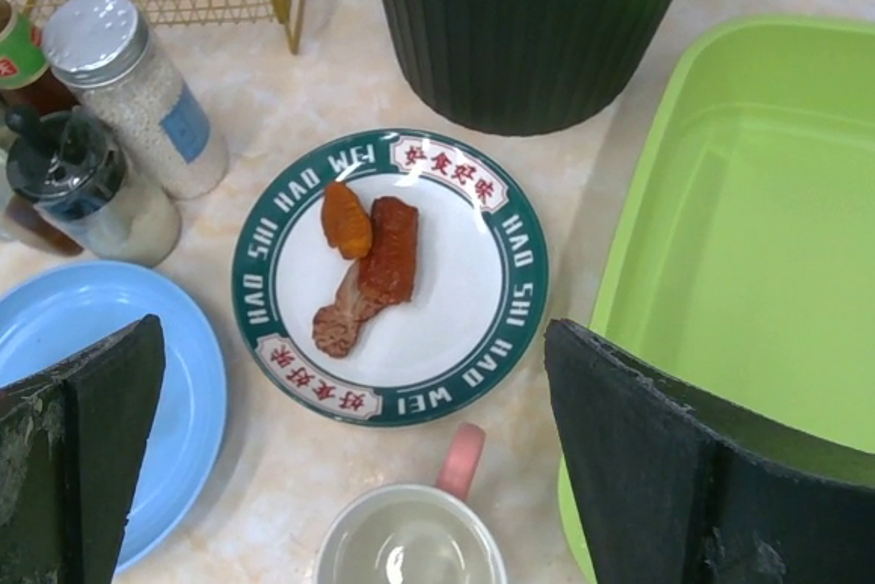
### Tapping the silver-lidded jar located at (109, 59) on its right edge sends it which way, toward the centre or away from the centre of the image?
away from the centre

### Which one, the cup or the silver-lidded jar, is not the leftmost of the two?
the cup

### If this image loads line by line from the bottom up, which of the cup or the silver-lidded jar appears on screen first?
the cup

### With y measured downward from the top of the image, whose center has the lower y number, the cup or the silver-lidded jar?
the silver-lidded jar

